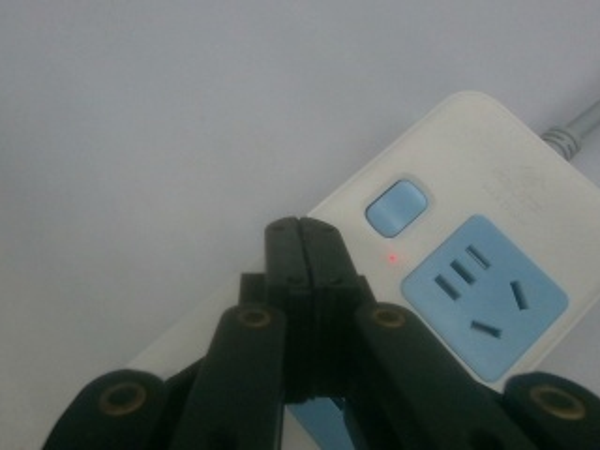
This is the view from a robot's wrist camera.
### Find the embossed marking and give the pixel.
(525,179)

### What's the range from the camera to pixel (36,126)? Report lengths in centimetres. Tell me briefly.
I'd estimate 14.5 cm.

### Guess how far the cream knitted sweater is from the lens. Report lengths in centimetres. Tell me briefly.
I don't see the cream knitted sweater anywhere in the frame.

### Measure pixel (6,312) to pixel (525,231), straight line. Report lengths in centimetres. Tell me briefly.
That's roughly 16.5 cm.

